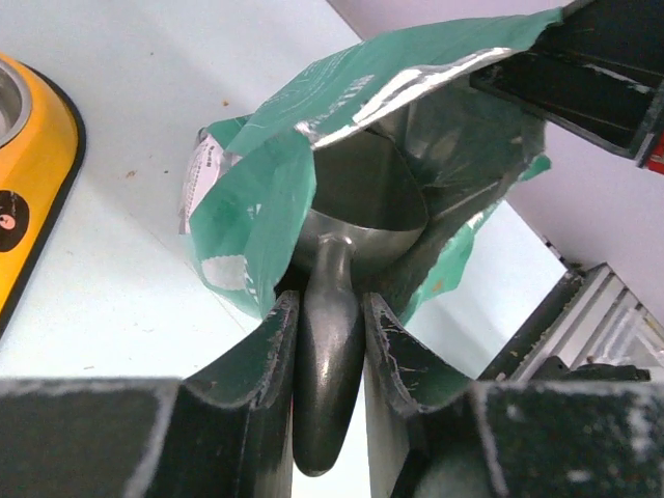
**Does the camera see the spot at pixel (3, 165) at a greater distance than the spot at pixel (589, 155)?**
no

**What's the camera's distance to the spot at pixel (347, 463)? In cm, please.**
40.9 cm

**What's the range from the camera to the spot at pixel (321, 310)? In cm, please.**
12.7 cm

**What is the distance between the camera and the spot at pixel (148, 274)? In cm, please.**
42.1 cm

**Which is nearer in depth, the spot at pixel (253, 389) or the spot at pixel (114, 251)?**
the spot at pixel (253, 389)

